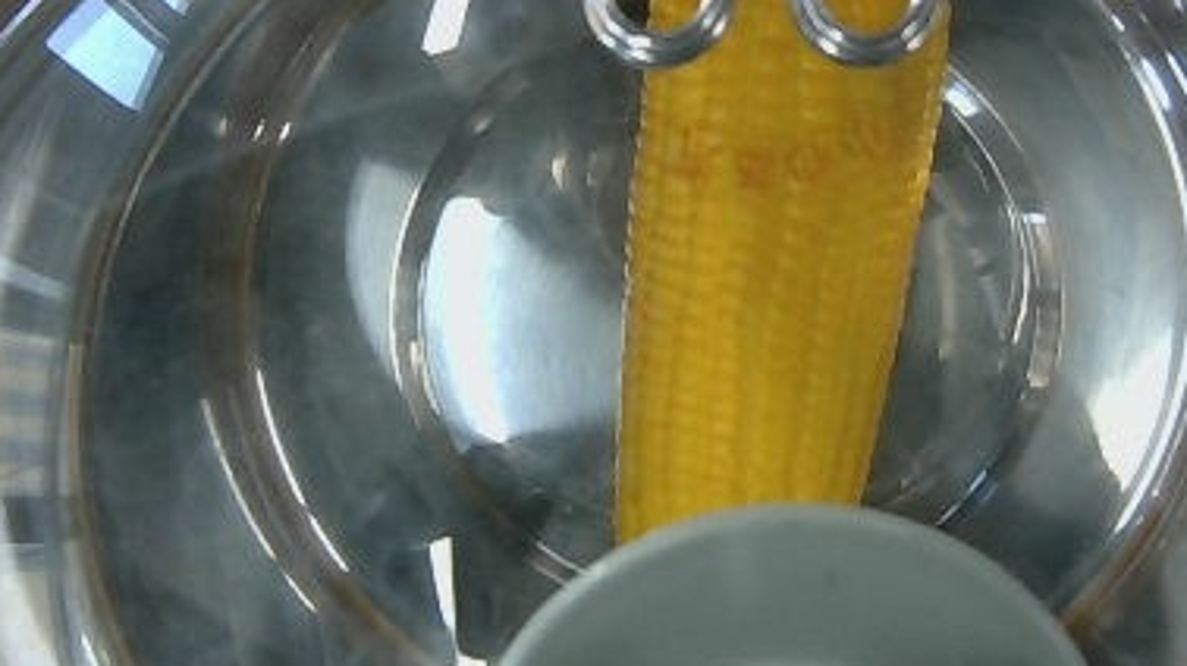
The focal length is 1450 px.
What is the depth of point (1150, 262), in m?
0.273
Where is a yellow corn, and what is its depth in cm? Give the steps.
Pixel: (780, 183)
Opposite edges: (631, 191), (915, 226)
Size in pixels = √((915 − 631)² + (226 − 191)²) = 286 px
Actual size ≈ 4.8 cm
Depth = focal length × actual size / size in pixels = 1450 × 4.8 / 286 = 24.3 cm
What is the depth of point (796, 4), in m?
0.221
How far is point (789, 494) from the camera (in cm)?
24.7
